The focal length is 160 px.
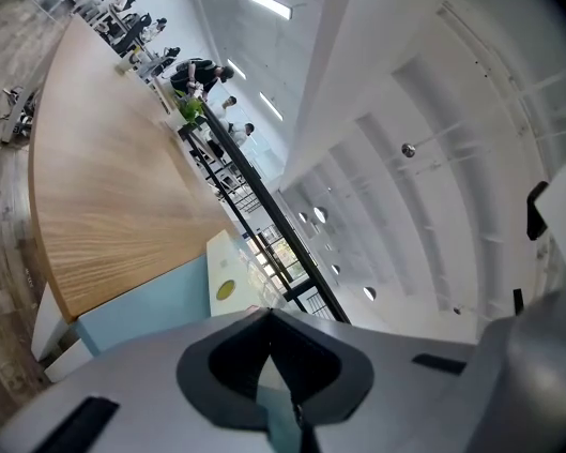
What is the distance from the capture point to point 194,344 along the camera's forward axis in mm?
55

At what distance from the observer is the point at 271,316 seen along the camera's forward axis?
0.10 m

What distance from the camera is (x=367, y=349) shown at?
2.17 inches

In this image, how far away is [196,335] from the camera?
0.06 metres

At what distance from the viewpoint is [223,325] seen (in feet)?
0.25

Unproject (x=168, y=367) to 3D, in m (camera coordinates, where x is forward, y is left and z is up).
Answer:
(0.037, 0.040, -0.051)

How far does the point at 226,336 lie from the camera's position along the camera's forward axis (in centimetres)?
6.5

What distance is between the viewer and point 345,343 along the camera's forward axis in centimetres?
6.2

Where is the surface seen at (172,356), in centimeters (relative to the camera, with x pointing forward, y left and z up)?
(4.4, 4.3, -5.2)

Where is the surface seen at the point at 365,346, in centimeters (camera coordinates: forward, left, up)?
(5.8, -3.8, -5.2)

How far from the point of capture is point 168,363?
3.9 centimetres

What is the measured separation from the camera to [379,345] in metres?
0.06
